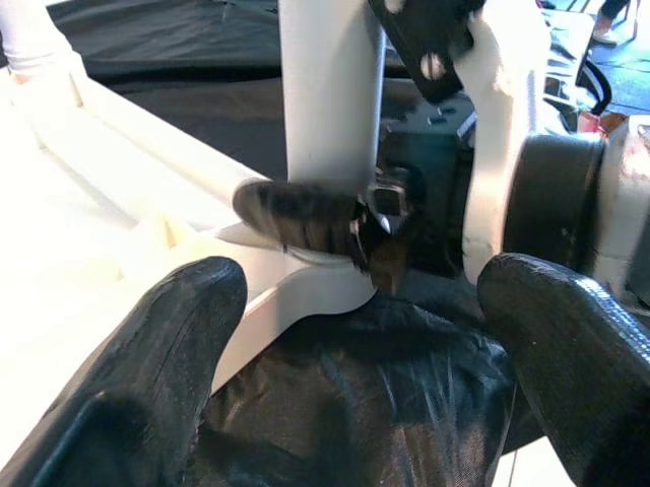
Prompt: What distance is the surface at (61, 288) from the camera at? Measure in centimeters. Return JSON.
Response: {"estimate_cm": 17}

Prompt: What distance is the surface at (503, 161) from the camera at? Measure in centimeters. Return JSON.
Response: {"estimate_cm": 11}

Prompt: What distance is the surface at (586, 418) from the camera at? Measure in centimeters. Return JSON.
Response: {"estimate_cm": 7}

Prompt: What distance is the surface at (397, 30) from the camera at? Measure in centimeters. Return JSON.
Response: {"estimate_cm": 11}

Prompt: What distance is the surface at (412, 184) from the camera at? Measure in centimeters. Return JSON.
Response: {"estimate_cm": 13}

Prompt: What distance is the surface at (473, 360) from the camera at? Measure in centimeters. Return JSON.
Response: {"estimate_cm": 18}

Prompt: Let me know the depth of the surface at (366, 40). Measure in centimeters. Return JSON.
Response: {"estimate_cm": 13}

